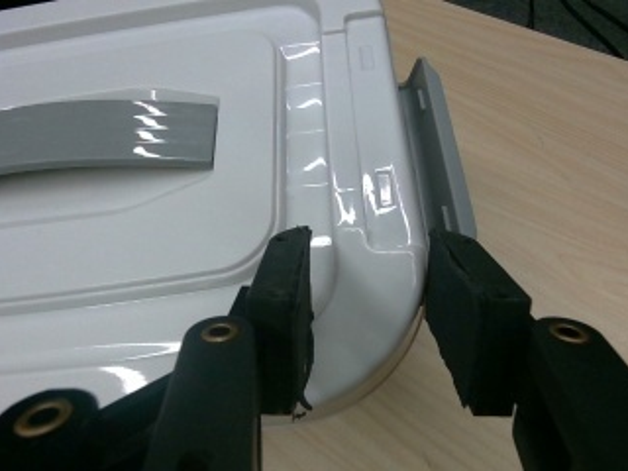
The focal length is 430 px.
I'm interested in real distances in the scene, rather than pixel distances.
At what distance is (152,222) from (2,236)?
0.156 ft

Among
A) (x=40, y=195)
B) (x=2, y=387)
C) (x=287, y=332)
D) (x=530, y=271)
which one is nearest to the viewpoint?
(x=287, y=332)

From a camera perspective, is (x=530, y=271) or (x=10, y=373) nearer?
(x=10, y=373)

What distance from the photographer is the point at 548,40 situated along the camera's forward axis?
31.3 cm

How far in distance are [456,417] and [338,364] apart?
14.7 cm

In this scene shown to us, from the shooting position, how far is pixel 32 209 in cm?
12.4

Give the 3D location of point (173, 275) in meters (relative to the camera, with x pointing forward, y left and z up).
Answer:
(0.103, 0.033, -0.010)

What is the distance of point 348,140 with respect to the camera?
0.114 meters

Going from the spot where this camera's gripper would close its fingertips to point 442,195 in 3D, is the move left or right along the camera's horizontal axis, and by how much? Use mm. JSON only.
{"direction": "right", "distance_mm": 21}

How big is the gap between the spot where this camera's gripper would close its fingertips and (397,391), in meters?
0.128

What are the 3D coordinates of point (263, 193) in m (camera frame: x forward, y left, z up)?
(0.110, 0.013, 0.011)

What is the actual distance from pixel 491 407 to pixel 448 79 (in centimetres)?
28.6

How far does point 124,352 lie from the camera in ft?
0.322

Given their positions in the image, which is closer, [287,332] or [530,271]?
[287,332]

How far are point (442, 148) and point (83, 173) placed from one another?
10.3 cm

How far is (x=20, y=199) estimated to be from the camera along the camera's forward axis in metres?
0.129

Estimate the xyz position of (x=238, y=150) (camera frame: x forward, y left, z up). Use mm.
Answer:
(122, 21, 24)

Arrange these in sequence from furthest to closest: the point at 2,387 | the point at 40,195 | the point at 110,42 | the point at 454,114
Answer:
the point at 454,114
the point at 110,42
the point at 40,195
the point at 2,387

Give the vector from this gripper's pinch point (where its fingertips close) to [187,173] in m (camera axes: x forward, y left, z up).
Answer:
(0.008, 0.049, 0.026)

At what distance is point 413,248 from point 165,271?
0.193ft

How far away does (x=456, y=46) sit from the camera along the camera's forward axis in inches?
12.82

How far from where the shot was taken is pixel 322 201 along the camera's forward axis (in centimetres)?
10.7

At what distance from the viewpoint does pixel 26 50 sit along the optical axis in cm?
18.2

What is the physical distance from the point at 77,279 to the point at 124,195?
25mm

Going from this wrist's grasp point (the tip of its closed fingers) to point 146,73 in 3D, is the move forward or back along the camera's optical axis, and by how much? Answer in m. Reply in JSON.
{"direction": "forward", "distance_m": 0.045}

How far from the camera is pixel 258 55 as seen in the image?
0.489ft

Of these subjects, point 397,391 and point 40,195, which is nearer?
point 40,195
